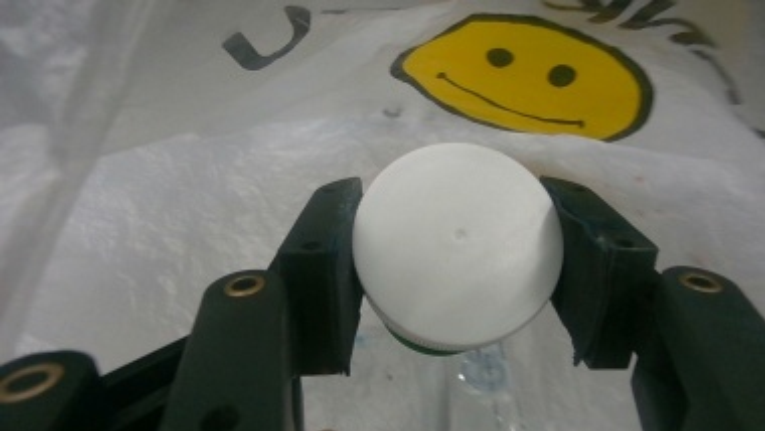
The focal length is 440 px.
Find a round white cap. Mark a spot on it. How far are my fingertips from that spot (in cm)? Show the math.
Where the fingertips would meet: at (446, 223), depth ≈ 10.8 cm
Round white cap: at (457, 238), depth ≈ 7.6 cm
Forward = object depth - fingertip depth = 7.6 - 10.8 = -3.2 cm
Right of the fingertips ≈ 0.1 cm
Down from the fingertips ≈ 0.4 cm
Straight-line distance = sqrt(forward^2 + right^2 + down^2) = sqrt((-3.2)^2 + 0.1^2 + 0.4^2) = 3.2 cm
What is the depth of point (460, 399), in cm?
16.4
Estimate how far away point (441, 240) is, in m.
0.08
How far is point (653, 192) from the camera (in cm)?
24.2
